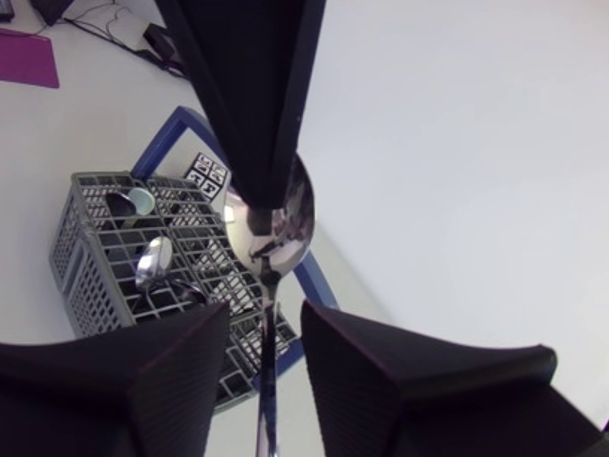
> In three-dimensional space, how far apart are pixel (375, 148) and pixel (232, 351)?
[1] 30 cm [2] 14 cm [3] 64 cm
3
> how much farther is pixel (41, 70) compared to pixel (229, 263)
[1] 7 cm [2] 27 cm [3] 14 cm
3
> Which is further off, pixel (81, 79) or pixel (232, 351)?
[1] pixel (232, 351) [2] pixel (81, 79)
2
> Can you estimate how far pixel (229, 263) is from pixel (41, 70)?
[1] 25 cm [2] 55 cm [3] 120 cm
2
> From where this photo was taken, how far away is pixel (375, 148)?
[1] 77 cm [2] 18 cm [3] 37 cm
1
